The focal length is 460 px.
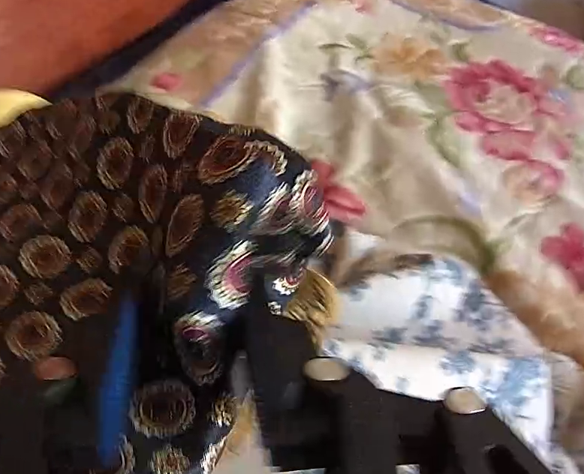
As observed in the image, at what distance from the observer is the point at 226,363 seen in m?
0.11

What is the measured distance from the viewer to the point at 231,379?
0.11 meters

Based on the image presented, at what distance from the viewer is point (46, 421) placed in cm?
6.7

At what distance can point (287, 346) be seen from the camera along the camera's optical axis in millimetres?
96

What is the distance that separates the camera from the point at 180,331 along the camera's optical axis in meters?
0.10

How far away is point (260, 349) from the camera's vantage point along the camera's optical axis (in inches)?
3.76

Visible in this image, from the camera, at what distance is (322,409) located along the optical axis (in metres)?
0.08

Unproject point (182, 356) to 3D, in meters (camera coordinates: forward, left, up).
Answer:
(0.108, 0.025, -0.029)

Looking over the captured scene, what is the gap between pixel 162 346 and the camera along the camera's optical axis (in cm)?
10.9

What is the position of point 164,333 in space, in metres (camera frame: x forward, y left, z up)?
(0.108, 0.030, -0.024)

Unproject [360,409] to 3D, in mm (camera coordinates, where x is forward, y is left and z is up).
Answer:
(77, -13, -30)

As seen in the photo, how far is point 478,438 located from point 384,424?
0.060 ft

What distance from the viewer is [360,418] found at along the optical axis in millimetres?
76
